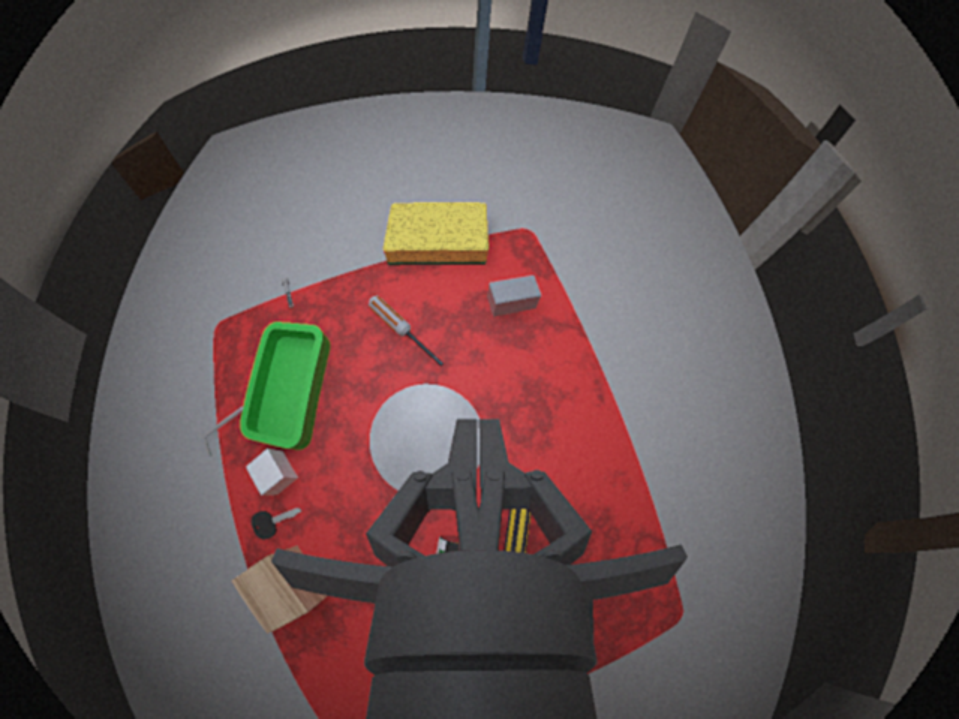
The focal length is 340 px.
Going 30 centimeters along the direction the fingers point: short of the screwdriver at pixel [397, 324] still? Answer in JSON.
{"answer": false}
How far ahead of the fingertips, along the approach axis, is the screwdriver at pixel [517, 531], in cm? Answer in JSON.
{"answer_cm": 4.1}
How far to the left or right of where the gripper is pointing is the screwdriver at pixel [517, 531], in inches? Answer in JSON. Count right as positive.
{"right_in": 1.3}
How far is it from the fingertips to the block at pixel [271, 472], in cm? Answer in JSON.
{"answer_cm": 20.5}
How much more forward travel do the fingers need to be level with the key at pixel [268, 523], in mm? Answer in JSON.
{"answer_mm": 36}
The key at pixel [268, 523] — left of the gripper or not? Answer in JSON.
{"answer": true}
